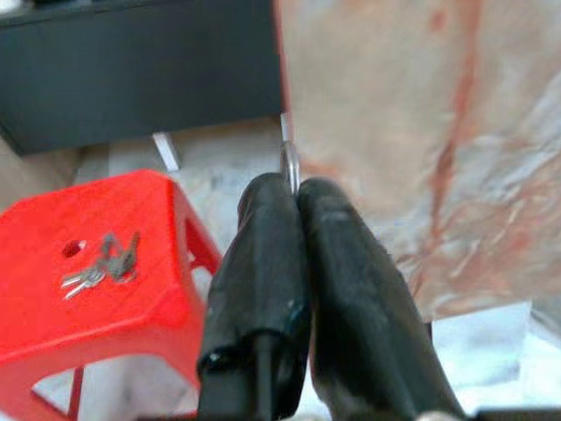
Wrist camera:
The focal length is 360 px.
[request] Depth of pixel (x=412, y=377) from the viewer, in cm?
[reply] Its depth is about 6.2 cm.
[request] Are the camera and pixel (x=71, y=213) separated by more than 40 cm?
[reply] Yes.
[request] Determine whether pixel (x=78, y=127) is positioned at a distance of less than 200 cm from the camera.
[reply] Yes.
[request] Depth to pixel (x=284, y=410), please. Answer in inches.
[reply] Approximately 2.7 in.
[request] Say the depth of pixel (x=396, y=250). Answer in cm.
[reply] Depth: 39.1 cm.
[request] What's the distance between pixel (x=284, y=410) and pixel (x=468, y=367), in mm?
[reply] Around 886 mm.
